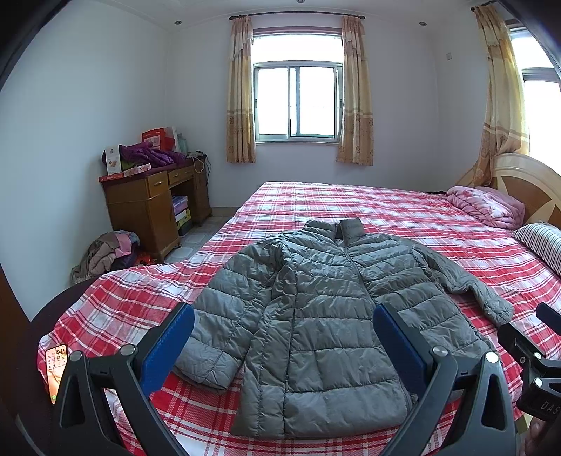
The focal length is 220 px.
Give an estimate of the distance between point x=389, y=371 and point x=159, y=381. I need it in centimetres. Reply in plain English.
The actual distance between point x=389, y=371 and point x=159, y=381 is close to 32.4 centimetres.
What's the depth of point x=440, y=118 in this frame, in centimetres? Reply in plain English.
The camera sees point x=440, y=118 at a depth of 170.7 centimetres.
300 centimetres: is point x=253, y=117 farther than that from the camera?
no
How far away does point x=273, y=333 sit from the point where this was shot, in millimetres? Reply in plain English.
Relative to the camera, point x=273, y=333 sits at a depth of 329 millimetres.
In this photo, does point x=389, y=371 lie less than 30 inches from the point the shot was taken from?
yes
